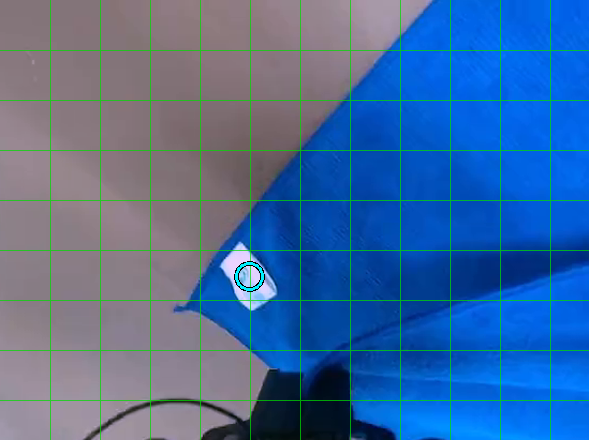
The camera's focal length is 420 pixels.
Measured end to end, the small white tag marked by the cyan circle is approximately 3.5 centimeters.
